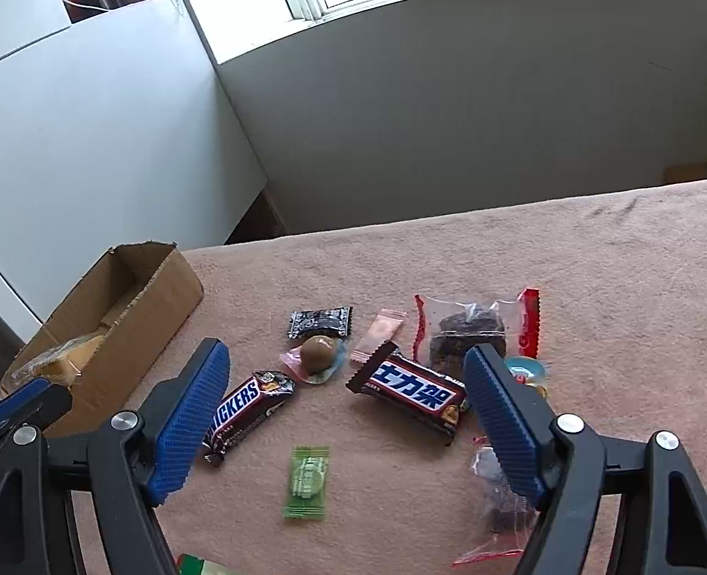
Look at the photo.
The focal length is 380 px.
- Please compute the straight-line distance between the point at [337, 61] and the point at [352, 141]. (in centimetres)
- approximately 17.9 cm
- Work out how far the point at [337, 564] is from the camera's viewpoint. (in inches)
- approximately 6.3 in
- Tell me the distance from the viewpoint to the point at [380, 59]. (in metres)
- approximately 0.619 m
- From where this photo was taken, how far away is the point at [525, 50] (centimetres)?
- approximately 53.8 cm
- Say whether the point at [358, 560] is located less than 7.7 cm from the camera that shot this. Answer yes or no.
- no
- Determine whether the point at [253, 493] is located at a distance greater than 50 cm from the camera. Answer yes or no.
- no
